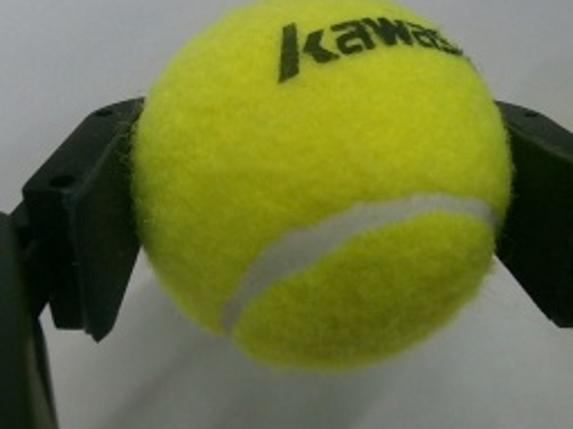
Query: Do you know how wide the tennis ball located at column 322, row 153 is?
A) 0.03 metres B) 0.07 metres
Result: B
